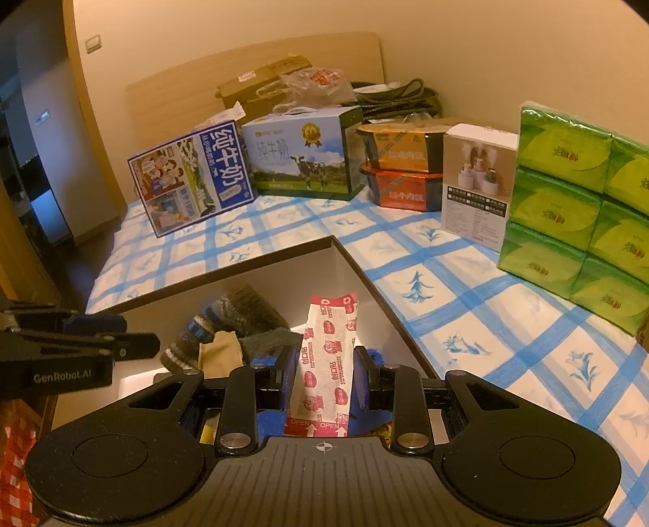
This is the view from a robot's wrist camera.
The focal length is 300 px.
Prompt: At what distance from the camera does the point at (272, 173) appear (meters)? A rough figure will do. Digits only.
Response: 0.72

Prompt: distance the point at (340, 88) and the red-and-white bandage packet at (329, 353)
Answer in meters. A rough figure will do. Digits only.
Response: 1.14

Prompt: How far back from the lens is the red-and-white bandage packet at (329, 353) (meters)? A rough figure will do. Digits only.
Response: 0.15

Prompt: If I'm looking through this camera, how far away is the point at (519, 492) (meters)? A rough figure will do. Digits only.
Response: 0.04

